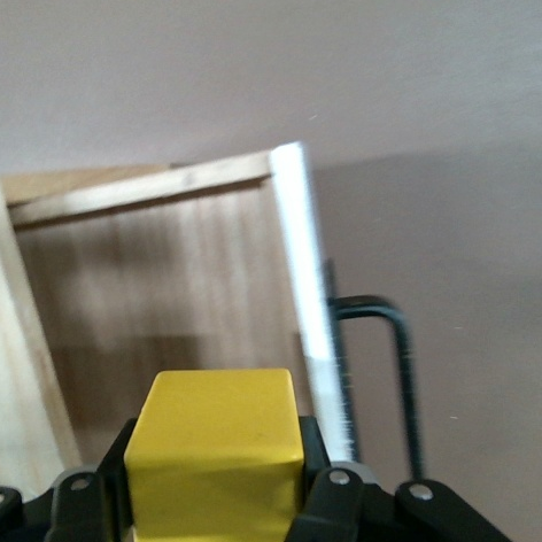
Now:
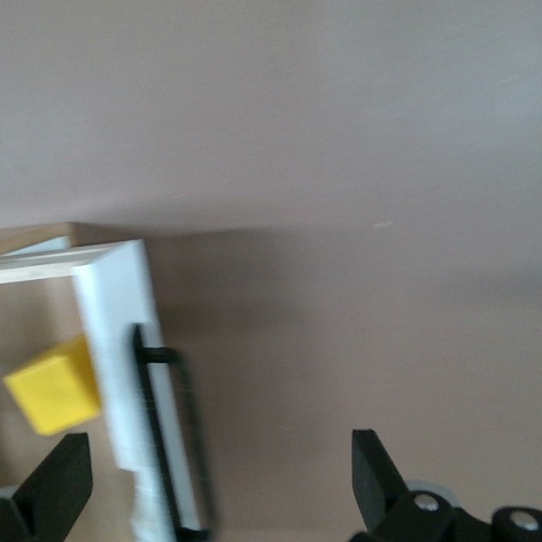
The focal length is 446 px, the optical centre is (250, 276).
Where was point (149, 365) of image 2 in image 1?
[351, 323]
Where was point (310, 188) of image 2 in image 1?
[506, 88]
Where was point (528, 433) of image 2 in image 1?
out of view
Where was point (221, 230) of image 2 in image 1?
[376, 157]
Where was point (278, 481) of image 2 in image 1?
hidden
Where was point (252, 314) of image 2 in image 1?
[416, 269]
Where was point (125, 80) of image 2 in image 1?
out of view
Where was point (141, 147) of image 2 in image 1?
[268, 53]
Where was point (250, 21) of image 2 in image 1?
out of view
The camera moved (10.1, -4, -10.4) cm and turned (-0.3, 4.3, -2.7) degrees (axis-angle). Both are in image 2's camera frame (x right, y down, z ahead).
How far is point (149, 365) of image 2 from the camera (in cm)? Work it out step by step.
Same point in image 1: (351, 323)
Lens distortion: small
With the camera's turn undone = (351, 323) rotated by (0.3, -4.3, 2.7) degrees = (314, 324)
Parallax in x = 314 - 149 = 165 px
Pixels from centre = 314 - 250 = 64 px
Depth = (focal length · move right - pixels from centre · move ahead) / parallax = (446 · 10.1 - 64 · (-10.4)) / 165 = (4504.6 - (-665.6)) / 165 = 5170.2 / 165 = 31.3 cm
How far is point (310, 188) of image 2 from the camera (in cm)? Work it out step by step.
Same point in image 1: (506, 88)
Lens distortion: small
With the camera's turn undone = (506, 88) rotated by (0.3, -4.3, 2.7) degrees = (472, 104)
Parallax in x = 472 - 310 = 162 px
Pixels from centre = 472 - 250 = 222 px
Depth = (focal length · move right - pixels from centre · move ahead) / parallax = (446 · 10.1 - 222 · (-10.4)) / 162 = (4504.6 - (-2308.8)) / 162 = 6813.4 / 162 = 42.1 cm
